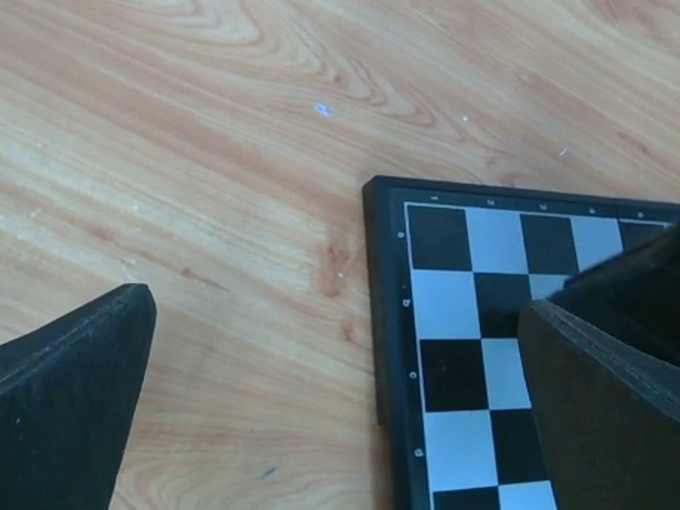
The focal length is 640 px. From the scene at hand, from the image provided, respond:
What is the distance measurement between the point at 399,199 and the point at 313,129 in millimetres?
56

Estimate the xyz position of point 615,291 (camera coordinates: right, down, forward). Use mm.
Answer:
(101, 13, 236)

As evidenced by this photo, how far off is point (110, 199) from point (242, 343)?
83 mm

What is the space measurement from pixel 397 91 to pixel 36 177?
182mm

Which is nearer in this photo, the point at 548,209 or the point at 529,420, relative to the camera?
the point at 529,420

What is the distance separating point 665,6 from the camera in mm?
436

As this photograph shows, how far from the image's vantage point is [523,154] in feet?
1.17

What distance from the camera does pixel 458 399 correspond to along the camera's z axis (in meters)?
0.28

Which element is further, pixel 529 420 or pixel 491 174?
pixel 491 174

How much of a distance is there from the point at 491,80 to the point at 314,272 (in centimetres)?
16.0

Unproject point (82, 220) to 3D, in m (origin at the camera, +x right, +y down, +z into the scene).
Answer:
(-0.107, -0.015, 0.264)

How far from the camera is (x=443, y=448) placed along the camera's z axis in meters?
0.27

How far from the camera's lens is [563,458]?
0.389ft

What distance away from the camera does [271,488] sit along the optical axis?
0.26m

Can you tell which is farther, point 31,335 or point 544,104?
point 544,104

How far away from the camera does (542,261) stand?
12.53 inches

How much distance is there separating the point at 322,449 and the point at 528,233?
14.6 cm

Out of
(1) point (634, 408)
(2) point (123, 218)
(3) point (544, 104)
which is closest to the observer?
(1) point (634, 408)

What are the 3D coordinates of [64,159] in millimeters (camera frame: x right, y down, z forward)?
(-117, -41, 268)

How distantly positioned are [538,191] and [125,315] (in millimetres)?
253

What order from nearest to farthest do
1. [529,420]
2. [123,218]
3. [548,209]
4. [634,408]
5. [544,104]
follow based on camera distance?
[634,408]
[123,218]
[529,420]
[548,209]
[544,104]

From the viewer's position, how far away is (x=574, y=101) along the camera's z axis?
14.98 inches

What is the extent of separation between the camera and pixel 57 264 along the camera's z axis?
10.08 inches
